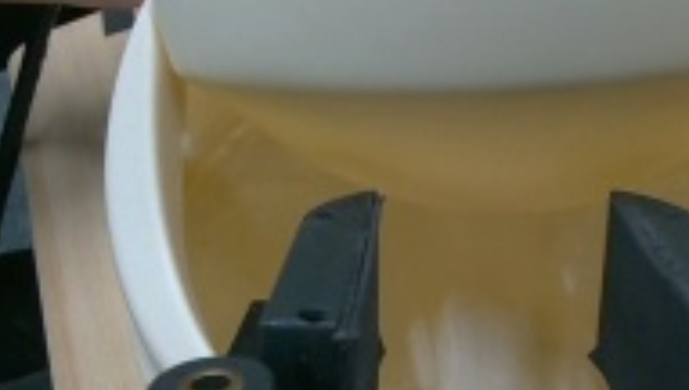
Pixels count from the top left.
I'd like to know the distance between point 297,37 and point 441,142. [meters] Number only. 0.024
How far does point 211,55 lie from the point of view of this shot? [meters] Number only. 0.110
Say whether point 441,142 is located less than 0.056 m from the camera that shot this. No.
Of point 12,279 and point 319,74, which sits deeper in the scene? point 12,279
